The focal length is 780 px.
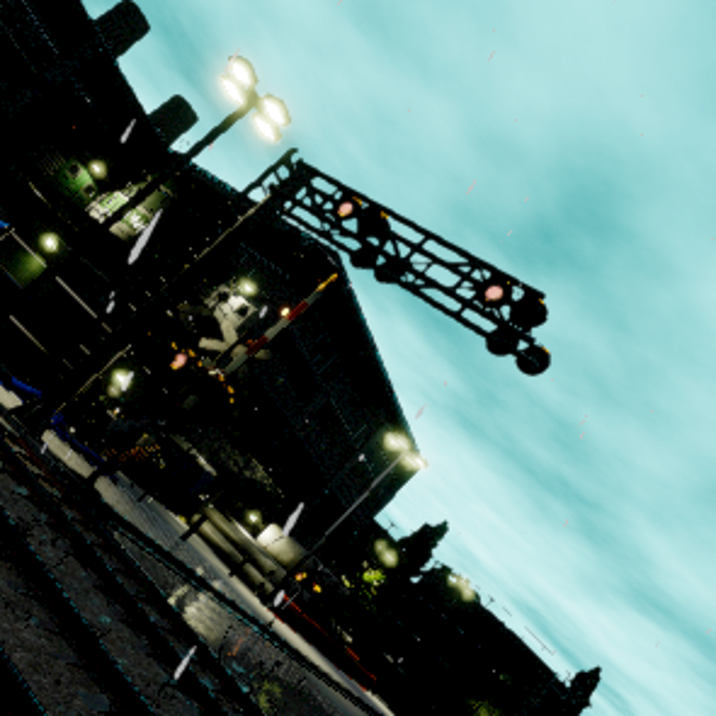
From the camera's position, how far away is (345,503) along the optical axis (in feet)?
180

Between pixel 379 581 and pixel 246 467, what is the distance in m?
35.5

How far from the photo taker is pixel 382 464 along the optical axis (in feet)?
184

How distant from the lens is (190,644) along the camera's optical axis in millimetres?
11765

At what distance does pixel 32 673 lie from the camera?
5947 millimetres

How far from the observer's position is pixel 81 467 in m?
19.9

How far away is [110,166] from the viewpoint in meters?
47.4

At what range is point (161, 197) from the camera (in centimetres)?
4678

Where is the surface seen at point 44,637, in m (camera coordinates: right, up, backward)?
(-2.81, -2.52, -6.89)

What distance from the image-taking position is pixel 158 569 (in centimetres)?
1814

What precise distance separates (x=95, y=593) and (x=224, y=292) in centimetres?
3185

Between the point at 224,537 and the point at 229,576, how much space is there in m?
10.5

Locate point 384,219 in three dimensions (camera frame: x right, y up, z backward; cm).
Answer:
(56, 287, -1648)

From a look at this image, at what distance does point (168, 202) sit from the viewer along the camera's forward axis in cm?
4636

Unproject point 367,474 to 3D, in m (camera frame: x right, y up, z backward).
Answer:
(0.69, -8.41, -54.89)
